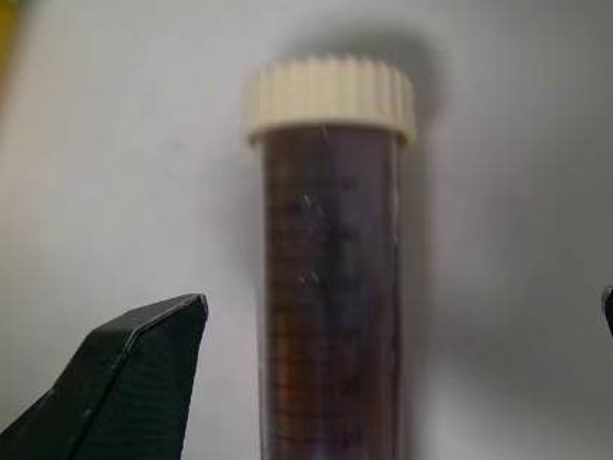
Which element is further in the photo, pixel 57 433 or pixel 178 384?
pixel 178 384

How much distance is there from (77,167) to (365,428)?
3.61 inches

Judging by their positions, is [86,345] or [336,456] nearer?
[86,345]

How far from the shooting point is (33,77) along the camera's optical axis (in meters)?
0.146

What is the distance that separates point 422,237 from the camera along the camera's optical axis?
0.421 feet

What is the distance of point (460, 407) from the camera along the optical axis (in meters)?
0.122

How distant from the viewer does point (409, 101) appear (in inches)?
4.64

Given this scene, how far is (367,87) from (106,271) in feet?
0.245

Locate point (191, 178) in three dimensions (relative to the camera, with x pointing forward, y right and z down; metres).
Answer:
(0.136, -0.027, -0.012)

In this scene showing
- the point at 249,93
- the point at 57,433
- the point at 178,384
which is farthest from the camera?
the point at 249,93

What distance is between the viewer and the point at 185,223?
135mm

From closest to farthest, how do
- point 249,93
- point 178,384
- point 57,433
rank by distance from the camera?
point 57,433 < point 178,384 < point 249,93

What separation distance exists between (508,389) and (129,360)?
0.271 ft

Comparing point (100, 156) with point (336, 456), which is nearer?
point (336, 456)

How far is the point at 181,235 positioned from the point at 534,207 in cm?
8.0

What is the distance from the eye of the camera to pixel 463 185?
0.421 ft

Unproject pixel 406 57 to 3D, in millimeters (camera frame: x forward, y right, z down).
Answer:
(133, 23, -40)

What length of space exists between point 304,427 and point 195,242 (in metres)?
0.051

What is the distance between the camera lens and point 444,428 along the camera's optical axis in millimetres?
122

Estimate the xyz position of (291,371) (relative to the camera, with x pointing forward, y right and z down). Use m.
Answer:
(0.108, -0.003, 0.027)

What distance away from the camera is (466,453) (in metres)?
0.120

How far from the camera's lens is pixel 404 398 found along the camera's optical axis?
125 mm
